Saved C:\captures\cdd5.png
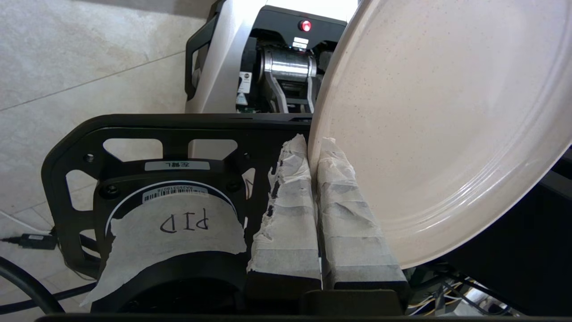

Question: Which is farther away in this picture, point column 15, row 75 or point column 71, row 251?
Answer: Point column 15, row 75.

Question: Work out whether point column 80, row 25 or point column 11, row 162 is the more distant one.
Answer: Point column 11, row 162.

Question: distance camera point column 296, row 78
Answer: 88.1 centimeters.

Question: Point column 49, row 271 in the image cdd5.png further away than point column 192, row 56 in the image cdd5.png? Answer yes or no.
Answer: Yes.

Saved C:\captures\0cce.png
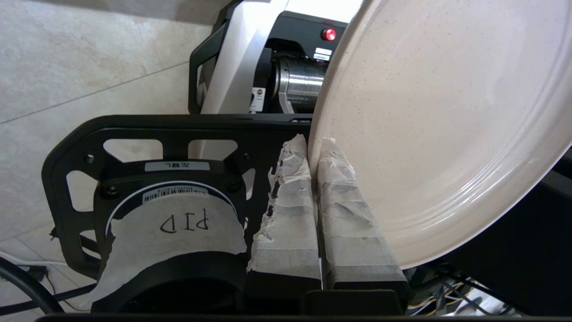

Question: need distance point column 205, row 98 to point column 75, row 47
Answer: 36.3 centimeters.

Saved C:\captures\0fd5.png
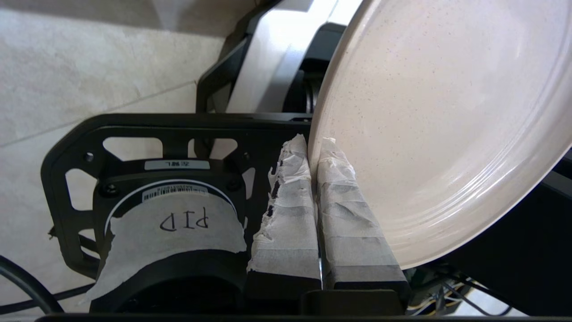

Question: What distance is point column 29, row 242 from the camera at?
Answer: 74.4 centimeters.

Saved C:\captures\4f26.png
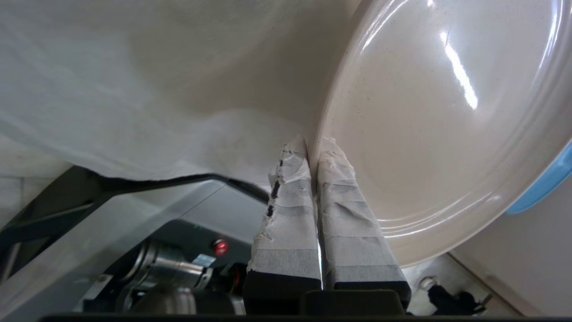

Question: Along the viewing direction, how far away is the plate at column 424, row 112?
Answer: 17.0 centimeters.

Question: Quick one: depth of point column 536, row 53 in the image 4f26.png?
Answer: 17.5 centimeters.

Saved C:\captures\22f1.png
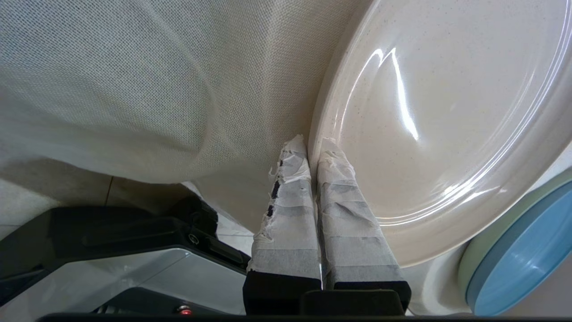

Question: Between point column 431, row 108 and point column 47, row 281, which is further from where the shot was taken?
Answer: Point column 47, row 281.

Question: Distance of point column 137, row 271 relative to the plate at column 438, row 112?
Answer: 44.5 centimeters.

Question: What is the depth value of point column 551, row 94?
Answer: 19.9 centimeters.

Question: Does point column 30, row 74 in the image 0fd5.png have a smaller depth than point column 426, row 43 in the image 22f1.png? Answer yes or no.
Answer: No.

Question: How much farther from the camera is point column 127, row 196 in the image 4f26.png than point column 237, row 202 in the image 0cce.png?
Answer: 19.7 centimeters.

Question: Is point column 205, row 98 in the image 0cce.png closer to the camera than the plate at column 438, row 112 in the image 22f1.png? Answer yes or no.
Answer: No.

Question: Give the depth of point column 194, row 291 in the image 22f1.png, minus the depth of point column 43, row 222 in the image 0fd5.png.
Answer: -22.1 centimeters.

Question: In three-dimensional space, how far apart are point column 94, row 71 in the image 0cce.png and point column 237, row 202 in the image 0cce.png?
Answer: 76.1 centimeters.

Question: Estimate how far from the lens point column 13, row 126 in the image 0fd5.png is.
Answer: 58.8 centimeters.

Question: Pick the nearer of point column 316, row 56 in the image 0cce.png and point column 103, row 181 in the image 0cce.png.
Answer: Point column 103, row 181 in the image 0cce.png.

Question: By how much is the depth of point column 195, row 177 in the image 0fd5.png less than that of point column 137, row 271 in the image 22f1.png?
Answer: 22.5 centimeters.

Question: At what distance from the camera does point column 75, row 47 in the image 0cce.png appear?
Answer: 71.3 centimeters.

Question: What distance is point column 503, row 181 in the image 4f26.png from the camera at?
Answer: 20.8 centimeters.

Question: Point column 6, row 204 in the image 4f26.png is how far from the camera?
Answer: 56.7 centimeters.

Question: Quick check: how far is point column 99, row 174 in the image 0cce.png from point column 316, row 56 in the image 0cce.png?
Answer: 58.6 centimeters.

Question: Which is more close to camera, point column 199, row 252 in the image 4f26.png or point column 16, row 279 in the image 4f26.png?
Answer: Point column 16, row 279 in the image 4f26.png.

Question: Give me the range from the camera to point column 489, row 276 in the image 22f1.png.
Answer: 28.4 centimeters.

